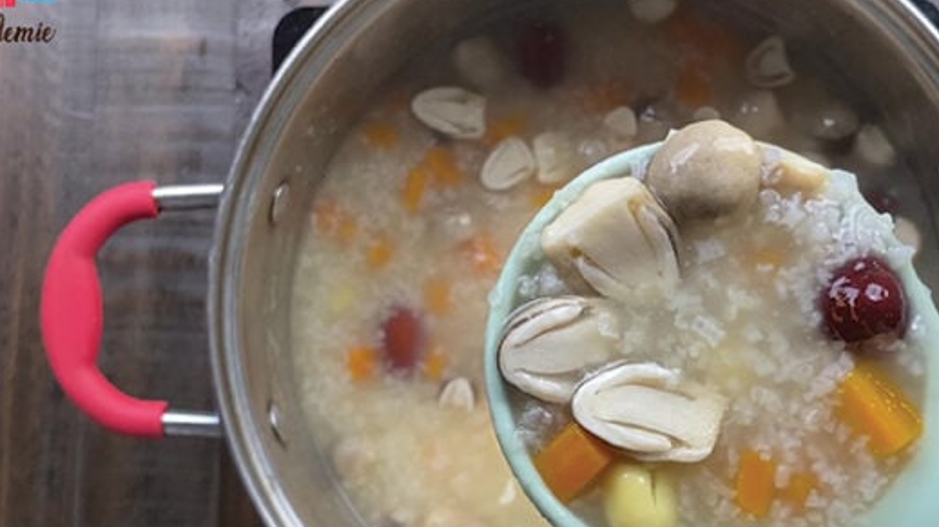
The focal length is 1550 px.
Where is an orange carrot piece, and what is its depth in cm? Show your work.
Position in the image: (878, 410)
Edges: (849, 375), (907, 448)
Span in the image = √((907 − 849)² + (448 − 375)²) = 93 px
True span ≈ 2.2 cm
Depth = focal length × true span / span in the image = 1550 × 2.2 / 93 = 36.7 cm
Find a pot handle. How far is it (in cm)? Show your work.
Position in the image: (89, 310)
Edges: (106, 191), (109, 428)
Span in the image = √((109 − 106)² + (428 − 191)²) = 237 px
True span ≈ 6.4 cm
Depth = focal length × true span / span in the image = 1550 × 6.4 / 237 = 41.9 cm
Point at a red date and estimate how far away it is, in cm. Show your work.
Position in the image: (863, 301)
Edges: (818, 306), (905, 299)
Span in the image = √((905 − 818)² + (306 − 299)²) = 87 px
True span ≈ 2.1 cm
Depth = focal length × true span / span in the image = 1550 × 2.1 / 87 = 37.4 cm
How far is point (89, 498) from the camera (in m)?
0.481
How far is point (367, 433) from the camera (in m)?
0.464
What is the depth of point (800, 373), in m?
0.378
